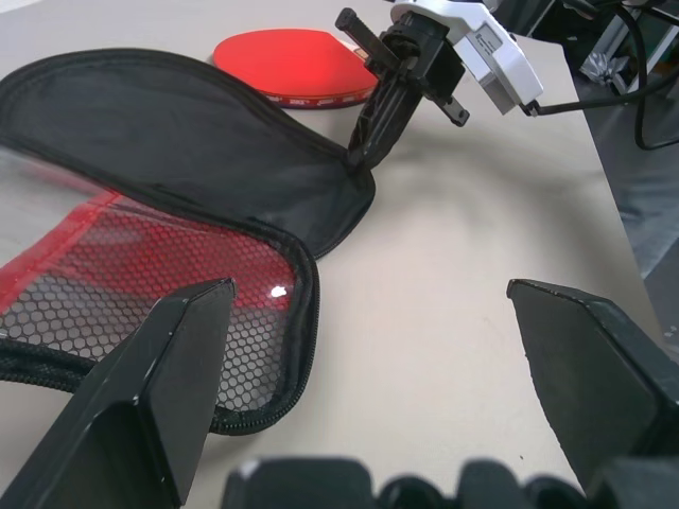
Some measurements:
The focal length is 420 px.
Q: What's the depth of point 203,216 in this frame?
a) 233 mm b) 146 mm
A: a)
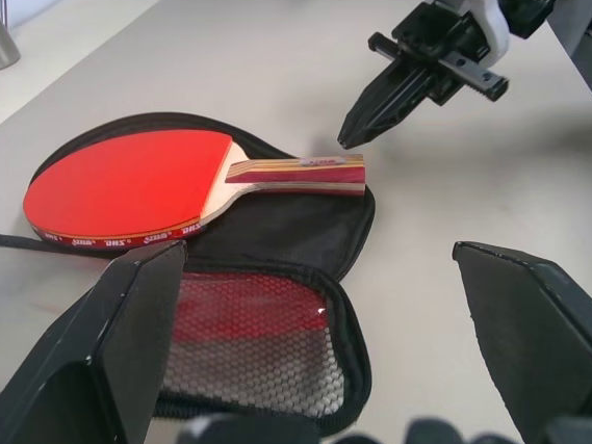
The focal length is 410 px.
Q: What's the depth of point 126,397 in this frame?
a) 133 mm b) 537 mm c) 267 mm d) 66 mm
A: d)
